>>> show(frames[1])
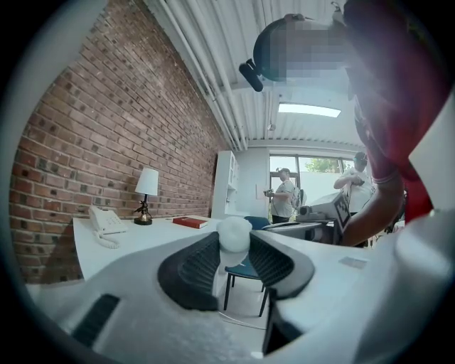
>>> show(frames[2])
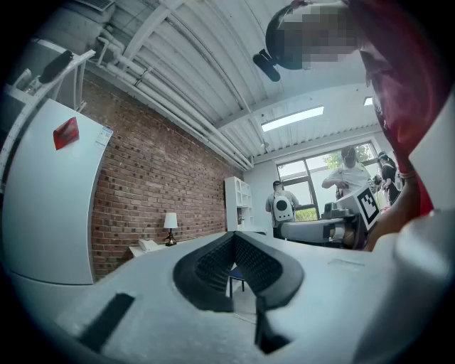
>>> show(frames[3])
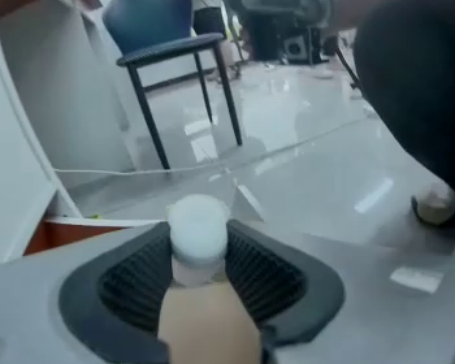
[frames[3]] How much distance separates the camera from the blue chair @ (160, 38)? 0.73 m
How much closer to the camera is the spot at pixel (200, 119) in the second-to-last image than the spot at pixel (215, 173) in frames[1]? 0.58 m
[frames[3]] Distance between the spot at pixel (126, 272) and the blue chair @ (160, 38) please 1.02 m
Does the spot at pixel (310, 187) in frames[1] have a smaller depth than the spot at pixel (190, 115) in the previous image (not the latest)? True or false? false
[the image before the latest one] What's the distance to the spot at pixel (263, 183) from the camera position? 3.22 m
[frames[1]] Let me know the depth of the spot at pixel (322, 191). 2.73 m
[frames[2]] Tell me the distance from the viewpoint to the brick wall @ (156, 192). 1.16 m
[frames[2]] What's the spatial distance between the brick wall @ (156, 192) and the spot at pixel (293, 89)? 2.62 m
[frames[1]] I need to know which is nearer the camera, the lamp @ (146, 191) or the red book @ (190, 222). the lamp
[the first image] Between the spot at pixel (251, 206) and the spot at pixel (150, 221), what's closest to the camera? the spot at pixel (150, 221)
